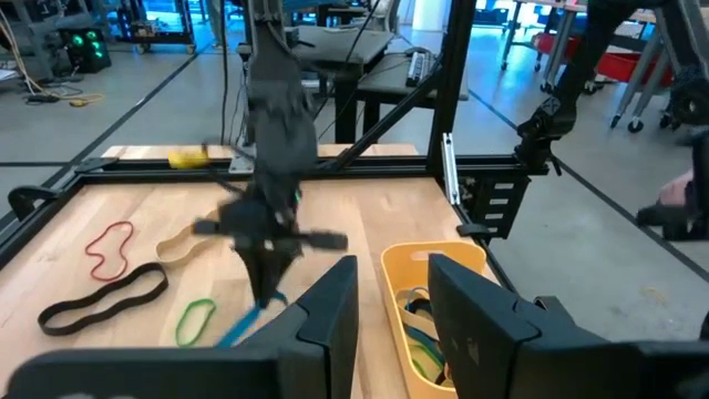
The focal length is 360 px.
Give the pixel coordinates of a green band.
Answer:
(195,321)

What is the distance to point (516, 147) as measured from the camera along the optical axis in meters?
0.850

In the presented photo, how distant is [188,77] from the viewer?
13.904ft

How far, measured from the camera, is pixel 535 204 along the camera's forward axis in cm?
228.9

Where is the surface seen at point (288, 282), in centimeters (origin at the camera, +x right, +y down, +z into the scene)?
(-9.9, 11.4, 51.8)

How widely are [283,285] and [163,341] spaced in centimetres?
16.1

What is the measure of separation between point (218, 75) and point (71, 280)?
14.397ft

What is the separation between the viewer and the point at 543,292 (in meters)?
1.649

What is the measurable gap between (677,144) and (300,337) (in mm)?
4396

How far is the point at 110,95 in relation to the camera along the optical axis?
3575 mm

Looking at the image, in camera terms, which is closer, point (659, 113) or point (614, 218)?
point (614, 218)

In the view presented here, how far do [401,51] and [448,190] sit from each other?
3.643 ft

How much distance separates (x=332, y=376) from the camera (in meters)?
0.063

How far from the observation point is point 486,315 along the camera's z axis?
6.8 centimetres

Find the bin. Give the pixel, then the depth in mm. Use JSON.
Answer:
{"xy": [401, 331], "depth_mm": 363}

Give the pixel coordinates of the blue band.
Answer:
(246, 325)

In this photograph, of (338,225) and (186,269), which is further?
(338,225)

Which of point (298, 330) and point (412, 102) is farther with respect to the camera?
point (412, 102)

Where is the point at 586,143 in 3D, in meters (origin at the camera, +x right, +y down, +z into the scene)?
(2.037, -0.532, 3.163)

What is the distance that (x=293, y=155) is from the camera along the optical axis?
36.6 cm
